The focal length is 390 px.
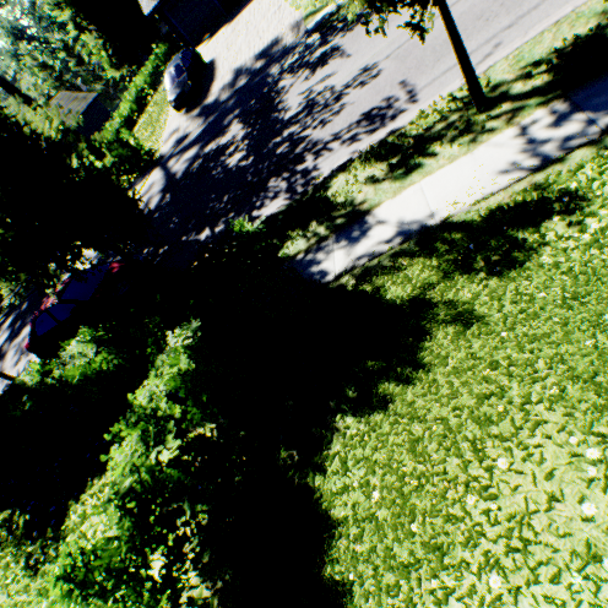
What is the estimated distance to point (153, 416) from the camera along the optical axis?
4290 mm

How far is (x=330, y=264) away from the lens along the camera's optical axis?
680cm

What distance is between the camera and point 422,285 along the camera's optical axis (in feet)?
16.8

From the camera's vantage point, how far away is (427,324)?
15.6 ft

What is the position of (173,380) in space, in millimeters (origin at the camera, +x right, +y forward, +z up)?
(-1512, 4629, -896)

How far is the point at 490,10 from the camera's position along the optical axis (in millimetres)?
8195

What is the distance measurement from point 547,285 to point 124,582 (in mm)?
4878

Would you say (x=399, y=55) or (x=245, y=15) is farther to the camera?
(x=245, y=15)

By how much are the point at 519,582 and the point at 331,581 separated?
1575mm

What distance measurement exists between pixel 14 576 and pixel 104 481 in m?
2.31

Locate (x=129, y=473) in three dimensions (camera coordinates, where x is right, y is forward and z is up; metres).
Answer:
(-1.82, 4.15, -1.78)

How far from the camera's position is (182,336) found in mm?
5052

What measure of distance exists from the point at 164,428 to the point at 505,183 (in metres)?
5.32

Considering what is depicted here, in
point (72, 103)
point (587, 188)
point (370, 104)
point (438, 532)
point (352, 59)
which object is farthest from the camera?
point (72, 103)

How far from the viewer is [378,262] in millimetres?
6016

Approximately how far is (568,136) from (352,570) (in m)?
5.69

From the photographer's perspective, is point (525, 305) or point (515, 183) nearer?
point (525, 305)

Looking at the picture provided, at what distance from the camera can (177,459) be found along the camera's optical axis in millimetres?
4241

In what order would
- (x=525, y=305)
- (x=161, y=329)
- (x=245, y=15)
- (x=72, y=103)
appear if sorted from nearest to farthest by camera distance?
(x=525, y=305)
(x=161, y=329)
(x=245, y=15)
(x=72, y=103)

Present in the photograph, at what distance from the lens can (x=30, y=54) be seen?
6578 centimetres

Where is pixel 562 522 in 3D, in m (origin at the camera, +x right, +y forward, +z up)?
(1.88, 2.74, -1.59)

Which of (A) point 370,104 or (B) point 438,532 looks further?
(A) point 370,104

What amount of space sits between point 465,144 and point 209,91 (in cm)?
1948
